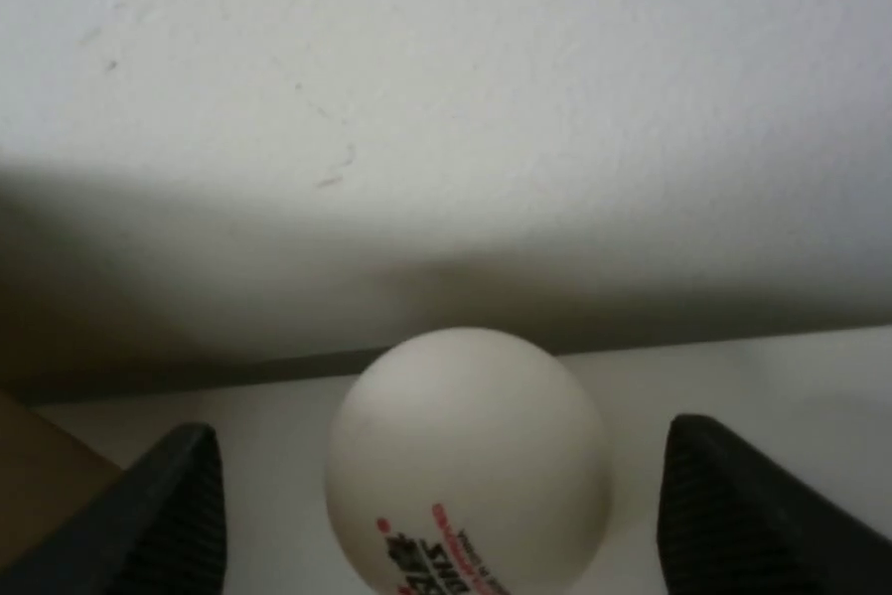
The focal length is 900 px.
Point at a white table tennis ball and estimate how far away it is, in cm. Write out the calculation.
Position in the image: (467, 474)
Endpoints: (327, 461), (608, 461)
Span in the image = 608 - 327 = 281 px
Physical span ≈ 3.7 cm
Depth = focal length · physical span / span in the image = 900 · 3.7 / 281 = 11.9 cm
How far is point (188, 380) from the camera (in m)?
0.215
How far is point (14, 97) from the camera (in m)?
0.108
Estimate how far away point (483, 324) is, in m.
0.157
